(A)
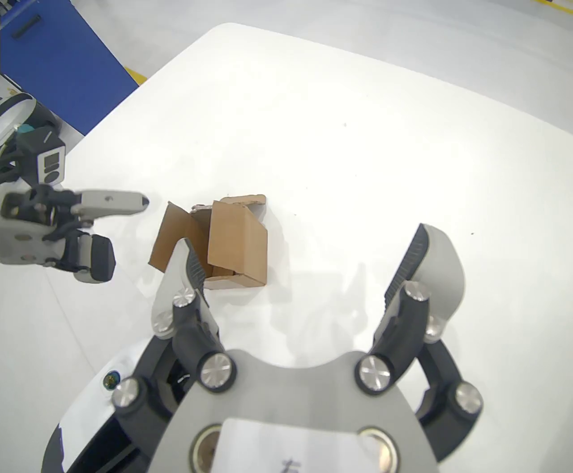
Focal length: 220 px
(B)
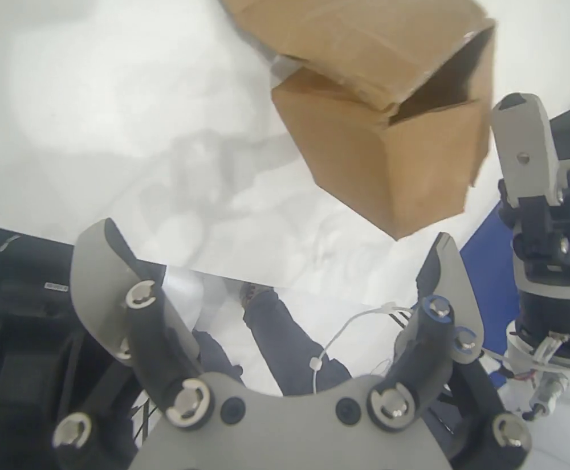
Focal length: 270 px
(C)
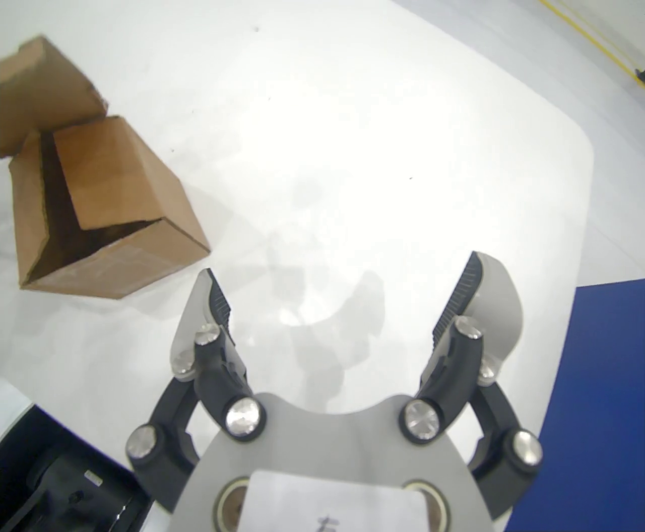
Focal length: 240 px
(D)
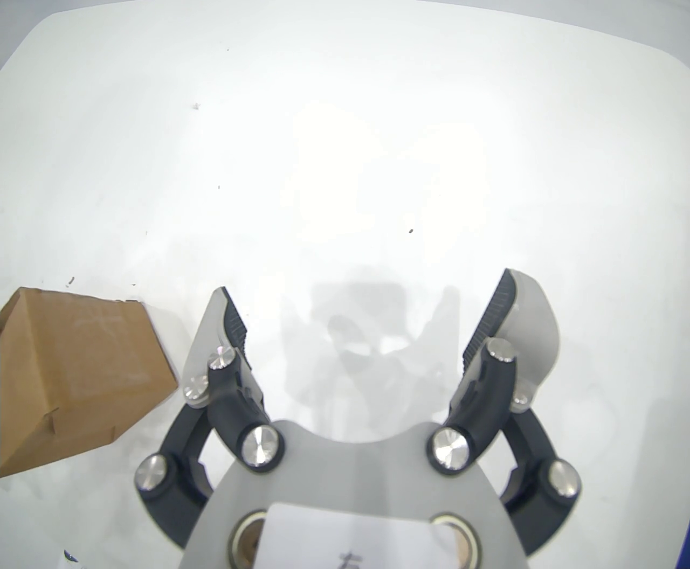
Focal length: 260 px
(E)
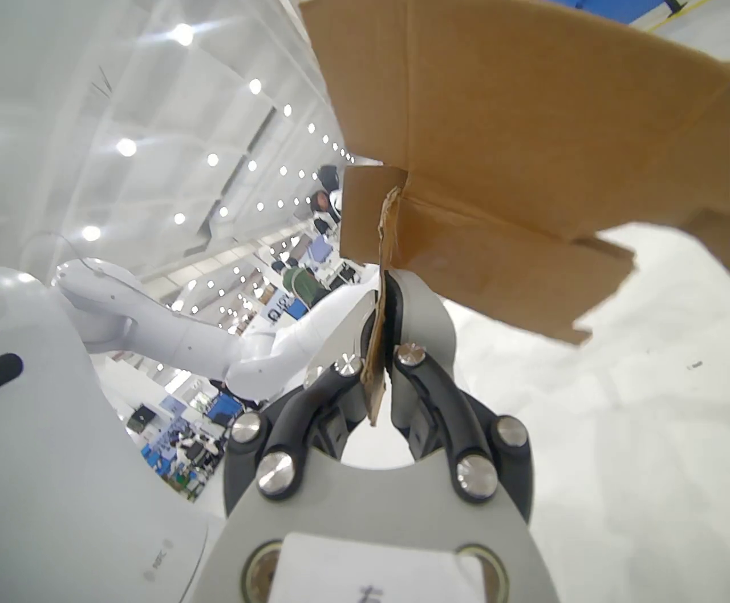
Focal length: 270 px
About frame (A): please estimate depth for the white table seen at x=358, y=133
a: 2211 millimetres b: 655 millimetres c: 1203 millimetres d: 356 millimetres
d
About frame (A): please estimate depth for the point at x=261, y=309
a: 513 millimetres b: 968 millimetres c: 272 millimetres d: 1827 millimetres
c
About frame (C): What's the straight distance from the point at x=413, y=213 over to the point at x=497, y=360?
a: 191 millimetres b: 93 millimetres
a
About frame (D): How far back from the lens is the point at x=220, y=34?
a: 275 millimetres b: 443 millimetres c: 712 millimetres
a
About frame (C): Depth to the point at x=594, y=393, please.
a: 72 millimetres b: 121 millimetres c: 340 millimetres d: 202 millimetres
d
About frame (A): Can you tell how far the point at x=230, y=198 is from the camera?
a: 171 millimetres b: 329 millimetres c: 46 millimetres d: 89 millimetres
b
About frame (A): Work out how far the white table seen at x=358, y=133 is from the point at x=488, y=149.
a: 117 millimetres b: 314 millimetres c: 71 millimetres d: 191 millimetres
d
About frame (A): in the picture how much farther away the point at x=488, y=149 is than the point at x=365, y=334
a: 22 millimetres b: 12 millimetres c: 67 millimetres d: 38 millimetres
c
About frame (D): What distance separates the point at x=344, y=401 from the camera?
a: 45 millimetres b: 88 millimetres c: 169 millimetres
c
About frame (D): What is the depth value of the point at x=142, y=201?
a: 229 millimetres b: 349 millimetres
a
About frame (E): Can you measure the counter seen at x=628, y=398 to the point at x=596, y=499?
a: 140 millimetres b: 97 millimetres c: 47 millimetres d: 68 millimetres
b
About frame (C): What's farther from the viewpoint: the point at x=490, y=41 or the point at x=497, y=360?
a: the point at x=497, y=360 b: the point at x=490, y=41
b
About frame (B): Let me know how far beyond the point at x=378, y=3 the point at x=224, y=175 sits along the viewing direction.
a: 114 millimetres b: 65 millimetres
b
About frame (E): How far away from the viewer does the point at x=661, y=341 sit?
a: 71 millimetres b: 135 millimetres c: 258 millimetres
c
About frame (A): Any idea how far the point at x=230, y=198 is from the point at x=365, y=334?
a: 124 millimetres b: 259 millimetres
b
